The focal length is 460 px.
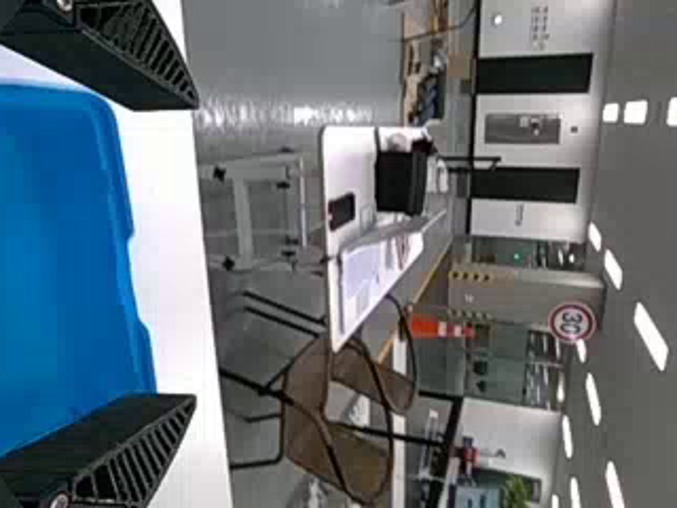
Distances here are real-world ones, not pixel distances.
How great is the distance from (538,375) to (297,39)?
30.836 feet

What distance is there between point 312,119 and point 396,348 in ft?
10.293

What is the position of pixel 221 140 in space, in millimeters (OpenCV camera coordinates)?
(-482, -470, 1931)

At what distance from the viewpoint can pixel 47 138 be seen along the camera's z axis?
38.2 centimetres

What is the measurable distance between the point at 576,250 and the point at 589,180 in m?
1.517

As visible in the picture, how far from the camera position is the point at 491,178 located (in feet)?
30.508

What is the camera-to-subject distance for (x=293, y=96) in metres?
2.464

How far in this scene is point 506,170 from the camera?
9127 mm

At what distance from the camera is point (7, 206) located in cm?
38.3

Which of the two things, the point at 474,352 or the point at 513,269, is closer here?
the point at 513,269

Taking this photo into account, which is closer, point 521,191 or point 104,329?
point 104,329

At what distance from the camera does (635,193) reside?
5923 mm

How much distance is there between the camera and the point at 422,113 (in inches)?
199.70

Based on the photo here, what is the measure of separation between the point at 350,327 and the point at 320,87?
6.153 ft

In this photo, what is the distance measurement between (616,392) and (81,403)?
23.708 feet

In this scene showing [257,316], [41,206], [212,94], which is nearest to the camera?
[41,206]

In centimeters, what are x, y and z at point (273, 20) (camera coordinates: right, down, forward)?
(-30.8, -113.4, 222.8)

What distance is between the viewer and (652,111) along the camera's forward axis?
5430 millimetres

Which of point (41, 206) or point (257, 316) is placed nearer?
point (41, 206)

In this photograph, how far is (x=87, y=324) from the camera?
1.391 feet

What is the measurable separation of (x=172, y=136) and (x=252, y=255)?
860 millimetres

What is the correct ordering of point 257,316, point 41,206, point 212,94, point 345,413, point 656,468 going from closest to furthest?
point 41,206, point 212,94, point 257,316, point 345,413, point 656,468

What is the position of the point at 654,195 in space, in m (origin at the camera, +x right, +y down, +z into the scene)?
(3.758, -0.693, 5.144)
